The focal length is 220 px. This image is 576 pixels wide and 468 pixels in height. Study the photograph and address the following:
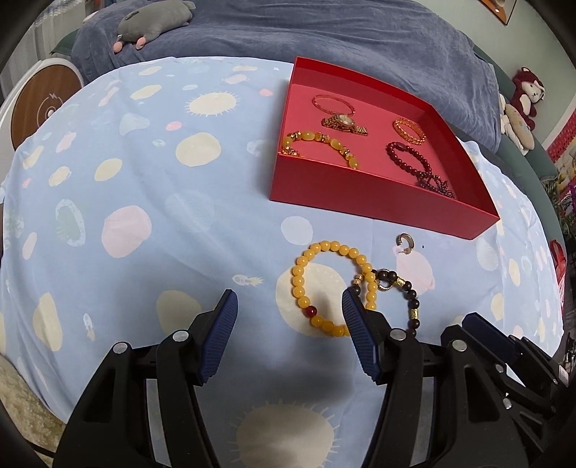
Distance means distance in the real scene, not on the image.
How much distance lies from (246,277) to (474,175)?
11.16 inches

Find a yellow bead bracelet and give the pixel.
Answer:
[306, 284]

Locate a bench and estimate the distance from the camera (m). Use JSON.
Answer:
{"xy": [126, 180], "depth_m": 0.157}

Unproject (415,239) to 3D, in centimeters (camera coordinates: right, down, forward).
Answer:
(11.8, 0.5, 18.1)

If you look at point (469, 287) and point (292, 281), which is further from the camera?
point (469, 287)

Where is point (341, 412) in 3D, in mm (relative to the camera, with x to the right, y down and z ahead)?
(34, 114, 104)

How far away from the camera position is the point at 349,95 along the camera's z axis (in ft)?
0.957

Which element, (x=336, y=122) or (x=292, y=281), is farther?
(x=336, y=122)

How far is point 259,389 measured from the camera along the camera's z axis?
107 mm

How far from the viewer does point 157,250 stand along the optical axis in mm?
135

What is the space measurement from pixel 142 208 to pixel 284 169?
0.115m

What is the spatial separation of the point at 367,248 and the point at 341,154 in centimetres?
10.6

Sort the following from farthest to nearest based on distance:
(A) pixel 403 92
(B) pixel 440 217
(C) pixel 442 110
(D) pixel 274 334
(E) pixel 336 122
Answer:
(C) pixel 442 110 → (A) pixel 403 92 → (E) pixel 336 122 → (B) pixel 440 217 → (D) pixel 274 334

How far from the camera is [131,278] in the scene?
0.122m

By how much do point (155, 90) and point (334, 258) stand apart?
341 mm

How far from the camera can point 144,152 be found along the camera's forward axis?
0.175 meters

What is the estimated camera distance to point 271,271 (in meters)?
0.145

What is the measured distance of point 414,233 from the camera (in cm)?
18.5

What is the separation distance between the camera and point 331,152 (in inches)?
8.41
